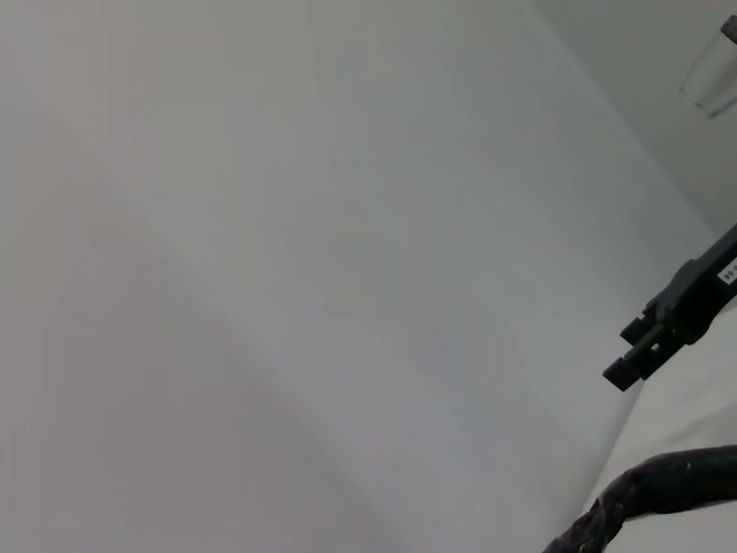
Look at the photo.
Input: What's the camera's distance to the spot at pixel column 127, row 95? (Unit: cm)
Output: 47.5
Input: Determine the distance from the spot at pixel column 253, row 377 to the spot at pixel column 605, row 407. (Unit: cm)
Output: 30.7
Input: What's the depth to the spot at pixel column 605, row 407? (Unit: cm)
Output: 58.8
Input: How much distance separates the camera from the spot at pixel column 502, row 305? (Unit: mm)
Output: 577
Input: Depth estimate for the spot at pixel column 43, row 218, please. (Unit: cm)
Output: 41.4
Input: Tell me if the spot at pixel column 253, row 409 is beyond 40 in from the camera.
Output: No
